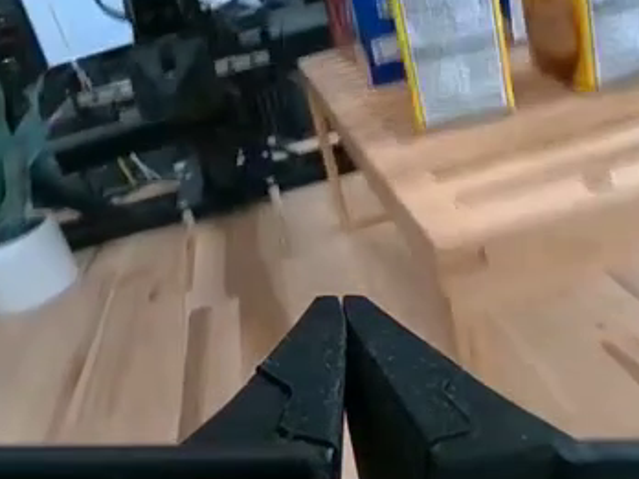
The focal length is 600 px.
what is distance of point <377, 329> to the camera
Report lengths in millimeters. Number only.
90

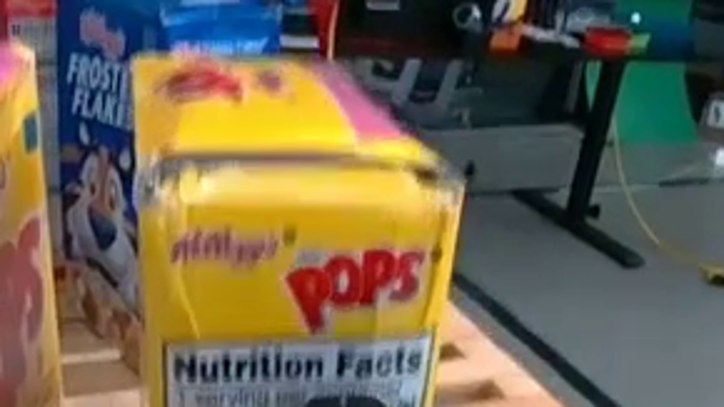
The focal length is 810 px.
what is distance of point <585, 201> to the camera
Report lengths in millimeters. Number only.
3395

